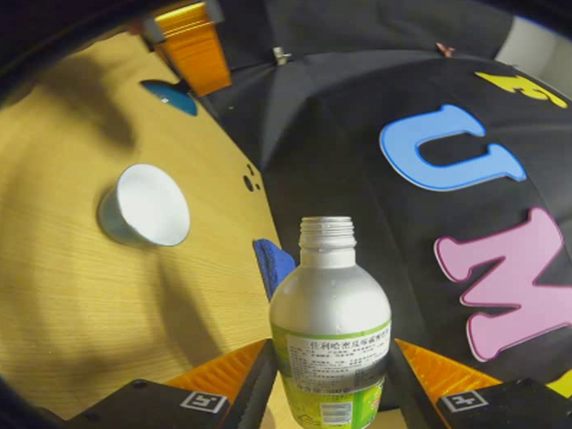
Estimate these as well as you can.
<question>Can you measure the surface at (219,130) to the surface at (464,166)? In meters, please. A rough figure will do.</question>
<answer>About 0.57 meters</answer>
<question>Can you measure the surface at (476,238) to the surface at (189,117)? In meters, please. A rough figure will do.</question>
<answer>About 0.63 meters</answer>
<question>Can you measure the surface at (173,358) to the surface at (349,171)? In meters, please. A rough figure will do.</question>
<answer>About 0.56 meters</answer>
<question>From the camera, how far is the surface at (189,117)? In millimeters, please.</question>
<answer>About 404 millimeters</answer>
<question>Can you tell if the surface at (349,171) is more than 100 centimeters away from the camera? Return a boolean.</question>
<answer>False</answer>
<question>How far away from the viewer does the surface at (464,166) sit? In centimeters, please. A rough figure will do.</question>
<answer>About 44 centimeters</answer>
